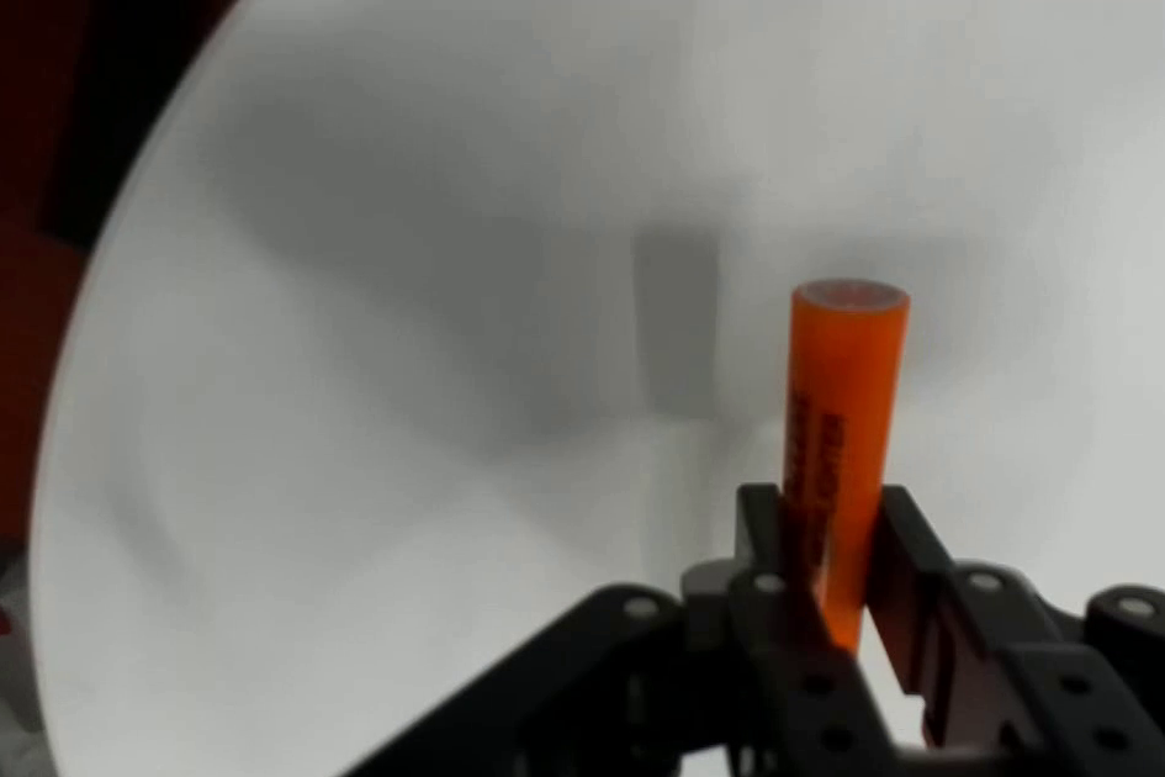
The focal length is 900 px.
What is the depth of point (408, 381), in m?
0.216
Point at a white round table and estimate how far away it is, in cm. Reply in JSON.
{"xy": [353, 643], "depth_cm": 24.5}
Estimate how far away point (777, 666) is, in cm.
10.1
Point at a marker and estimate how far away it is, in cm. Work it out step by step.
Position in the image: (847, 384)
Endpoints: (784, 456), (883, 471)
Size in the image = sqrt((883 - 784)**2 + (471 - 456)**2) = 100 px
Real size ~ 1.7 cm
Distance = focal length * real size / size in the image = 900 * 1.7 / 100 = 15.3 cm
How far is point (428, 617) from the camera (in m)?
0.243
